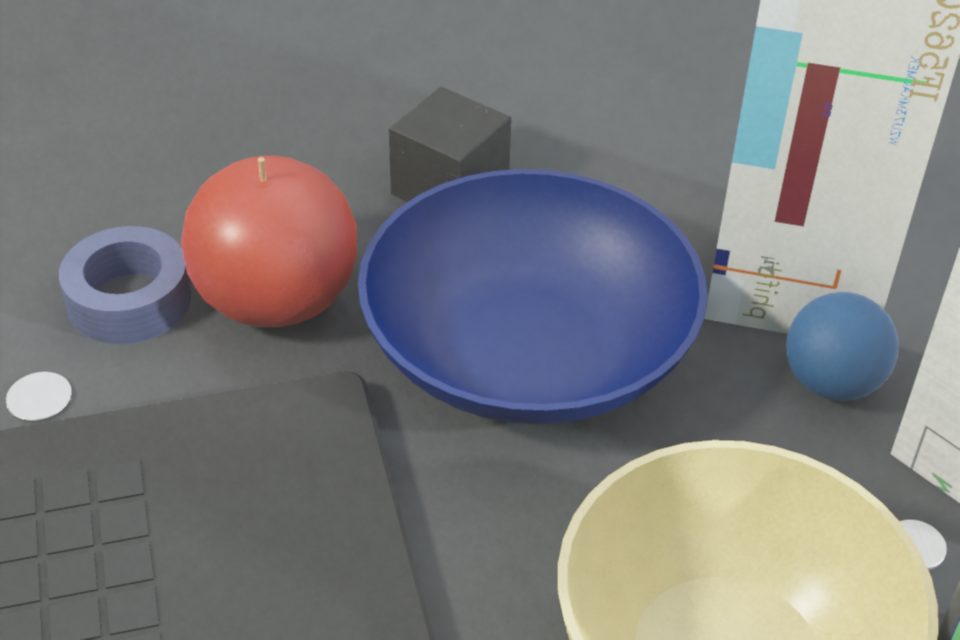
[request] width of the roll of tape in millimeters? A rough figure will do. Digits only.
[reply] 50
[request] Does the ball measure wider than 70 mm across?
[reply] No
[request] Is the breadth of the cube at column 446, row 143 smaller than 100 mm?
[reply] Yes
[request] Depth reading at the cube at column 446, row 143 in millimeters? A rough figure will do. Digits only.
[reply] 634
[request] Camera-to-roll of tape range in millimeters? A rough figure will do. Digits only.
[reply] 587
